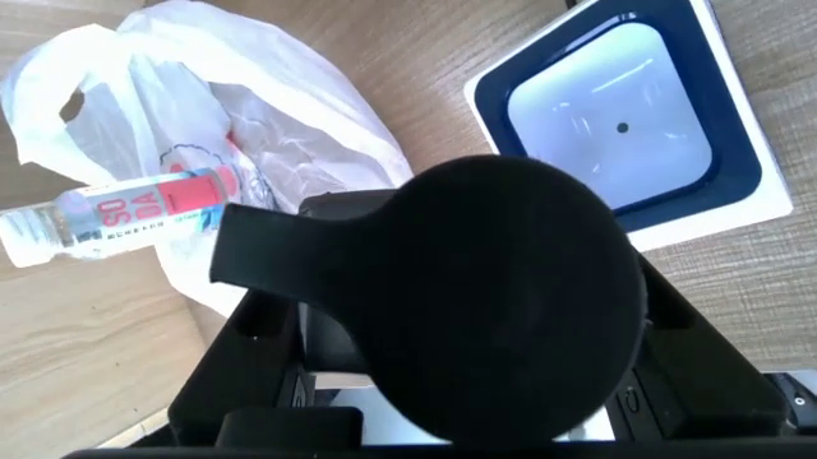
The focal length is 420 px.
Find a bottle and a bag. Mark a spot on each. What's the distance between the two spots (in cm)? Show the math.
Bottle: at (100, 222), depth: about 32.1 cm
Bag: at (211, 93), depth: about 42.5 cm
Offset in the image plane: about 13.9 cm
Depth offset = 42.5 - 32.1 = 10.4 cm
Distance = sqrt(offset in the image plane^2 + depth offset^2) = sqrt(13.9^2 + 10.4^2) = 17.4 cm
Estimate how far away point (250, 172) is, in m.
0.433
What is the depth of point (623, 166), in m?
0.191
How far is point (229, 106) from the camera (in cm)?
42.0
